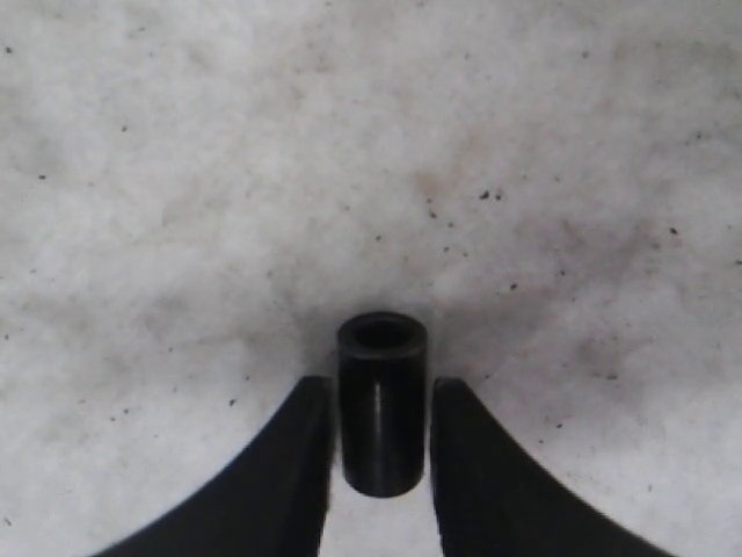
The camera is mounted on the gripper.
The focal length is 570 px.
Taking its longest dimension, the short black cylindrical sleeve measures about 36mm.
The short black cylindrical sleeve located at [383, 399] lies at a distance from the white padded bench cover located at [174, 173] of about 57mm.
